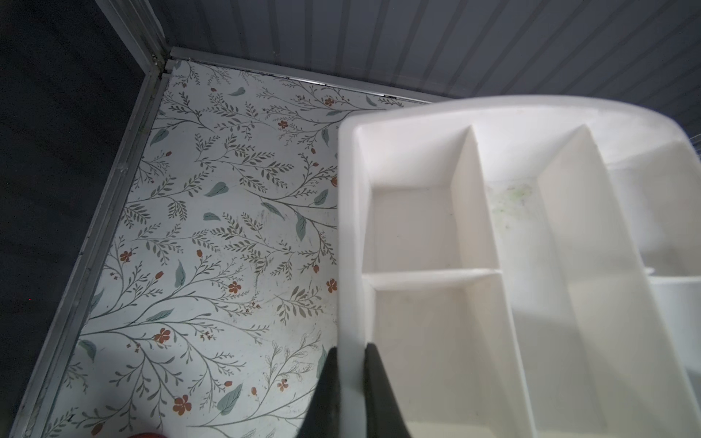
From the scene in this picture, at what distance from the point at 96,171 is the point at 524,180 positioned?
53.1 cm

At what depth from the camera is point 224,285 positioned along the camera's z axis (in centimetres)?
32.1

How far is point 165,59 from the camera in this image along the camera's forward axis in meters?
0.434

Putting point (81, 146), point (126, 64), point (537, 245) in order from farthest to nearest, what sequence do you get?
point (126, 64) → point (81, 146) → point (537, 245)

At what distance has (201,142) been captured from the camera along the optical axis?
1.231ft

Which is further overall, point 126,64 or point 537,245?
point 126,64

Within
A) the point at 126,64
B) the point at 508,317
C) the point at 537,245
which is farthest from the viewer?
the point at 126,64

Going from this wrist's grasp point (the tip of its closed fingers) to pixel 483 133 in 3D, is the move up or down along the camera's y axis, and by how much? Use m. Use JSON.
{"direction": "up", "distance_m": 0.097}

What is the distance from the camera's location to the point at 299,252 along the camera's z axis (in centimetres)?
35.2

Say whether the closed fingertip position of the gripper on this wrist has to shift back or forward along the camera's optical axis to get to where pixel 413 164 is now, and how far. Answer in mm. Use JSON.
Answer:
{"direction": "forward", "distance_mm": 65}

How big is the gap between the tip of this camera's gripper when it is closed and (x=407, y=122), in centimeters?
11.3

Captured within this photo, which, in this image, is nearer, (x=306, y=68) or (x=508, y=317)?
(x=508, y=317)

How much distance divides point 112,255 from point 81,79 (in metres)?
0.227

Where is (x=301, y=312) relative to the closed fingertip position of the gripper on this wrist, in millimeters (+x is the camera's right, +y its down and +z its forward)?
(-66, 66, 233)

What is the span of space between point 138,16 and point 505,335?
587mm

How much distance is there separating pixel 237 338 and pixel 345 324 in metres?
0.275

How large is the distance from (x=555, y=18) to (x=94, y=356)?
2.470ft

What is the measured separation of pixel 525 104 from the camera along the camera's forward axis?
0.128m

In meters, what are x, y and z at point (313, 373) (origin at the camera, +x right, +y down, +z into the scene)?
(-0.047, 0.183, 0.310)

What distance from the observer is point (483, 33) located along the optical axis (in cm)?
40.1

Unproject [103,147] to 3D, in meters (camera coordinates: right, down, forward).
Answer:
(-0.372, -0.101, 0.369)

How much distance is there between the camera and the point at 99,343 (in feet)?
0.926

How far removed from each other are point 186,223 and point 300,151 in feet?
0.626

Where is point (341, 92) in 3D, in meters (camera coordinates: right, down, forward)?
(-0.016, -0.215, 0.447)

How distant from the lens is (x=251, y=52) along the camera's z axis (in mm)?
450

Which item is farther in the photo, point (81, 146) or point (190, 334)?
point (81, 146)

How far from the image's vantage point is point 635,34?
391mm
